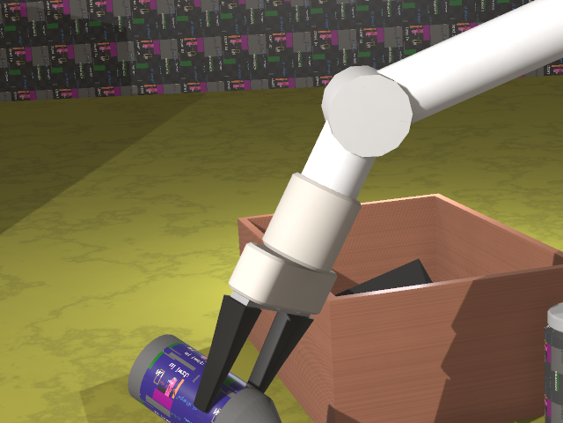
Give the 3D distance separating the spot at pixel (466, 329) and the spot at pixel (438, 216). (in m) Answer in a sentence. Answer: My estimate is 0.40 metres.
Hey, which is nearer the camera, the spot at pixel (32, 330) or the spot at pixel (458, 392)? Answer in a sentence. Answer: It looks like the spot at pixel (458, 392) is nearer.
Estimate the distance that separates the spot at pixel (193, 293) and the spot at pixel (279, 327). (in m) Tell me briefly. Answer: ~0.82 metres
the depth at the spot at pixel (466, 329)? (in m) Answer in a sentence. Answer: The spot at pixel (466, 329) sits about 1.19 metres away.
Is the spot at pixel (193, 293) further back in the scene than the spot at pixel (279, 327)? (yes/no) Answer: yes
